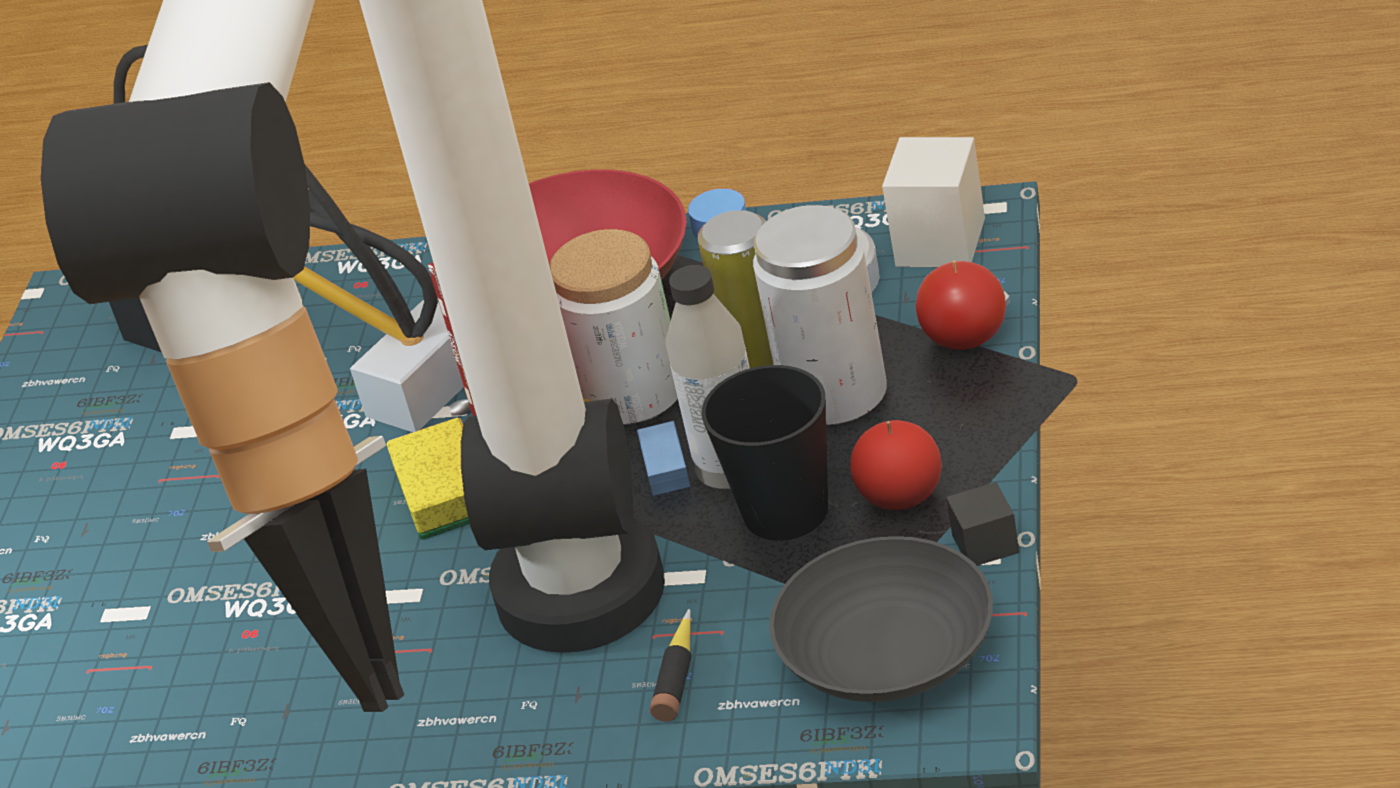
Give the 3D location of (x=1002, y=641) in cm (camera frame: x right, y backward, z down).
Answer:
(20.3, -182.7, 16.6)

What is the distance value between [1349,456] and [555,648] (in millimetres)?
1288

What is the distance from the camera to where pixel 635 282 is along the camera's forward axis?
200.6 cm

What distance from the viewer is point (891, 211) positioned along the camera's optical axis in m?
2.14

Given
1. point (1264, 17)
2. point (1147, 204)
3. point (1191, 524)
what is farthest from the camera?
point (1264, 17)

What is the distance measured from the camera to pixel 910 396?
6.711 feet

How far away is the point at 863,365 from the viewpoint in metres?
2.01

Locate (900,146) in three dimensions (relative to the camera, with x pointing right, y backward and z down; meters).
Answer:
(0.159, -2.164, -0.197)

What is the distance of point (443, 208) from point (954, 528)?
1.455 ft

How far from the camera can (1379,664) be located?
104.68 inches

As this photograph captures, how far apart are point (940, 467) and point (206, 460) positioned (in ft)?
1.95

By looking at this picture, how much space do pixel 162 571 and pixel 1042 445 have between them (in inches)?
48.77

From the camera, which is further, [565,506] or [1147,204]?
[1147,204]

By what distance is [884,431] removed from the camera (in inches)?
75.79

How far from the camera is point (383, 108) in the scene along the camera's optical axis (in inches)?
149.95

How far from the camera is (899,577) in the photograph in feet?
6.14

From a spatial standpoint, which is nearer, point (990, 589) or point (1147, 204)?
point (990, 589)

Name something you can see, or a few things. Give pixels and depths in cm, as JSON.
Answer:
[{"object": "marker", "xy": [672, 674], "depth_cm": 183.2}, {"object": "bowl", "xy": [881, 618], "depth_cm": 185.9}]
